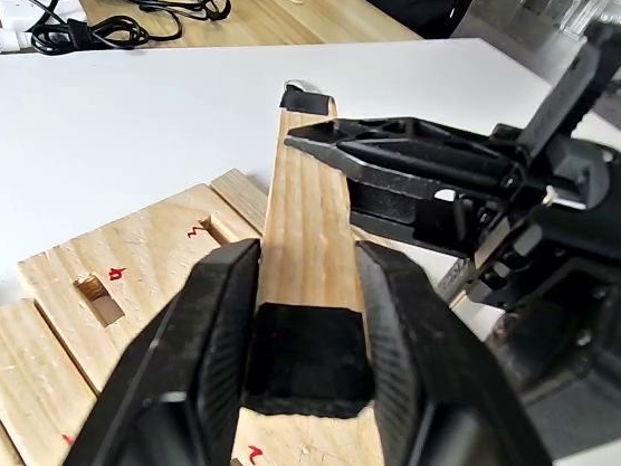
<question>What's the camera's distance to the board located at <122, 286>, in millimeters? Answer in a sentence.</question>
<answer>The estimated depth of the board located at <122, 286> from the camera is 218 millimeters.</answer>
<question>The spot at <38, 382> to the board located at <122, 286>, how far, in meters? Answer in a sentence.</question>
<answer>The actual distance between the spot at <38, 382> and the board located at <122, 286> is close to 0.065 meters.</answer>
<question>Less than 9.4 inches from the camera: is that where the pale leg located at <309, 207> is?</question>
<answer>yep</answer>
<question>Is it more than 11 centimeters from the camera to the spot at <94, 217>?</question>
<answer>yep</answer>
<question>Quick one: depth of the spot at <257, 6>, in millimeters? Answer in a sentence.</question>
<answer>From the viewpoint of this photo, the spot at <257, 6> is 708 millimeters away.</answer>
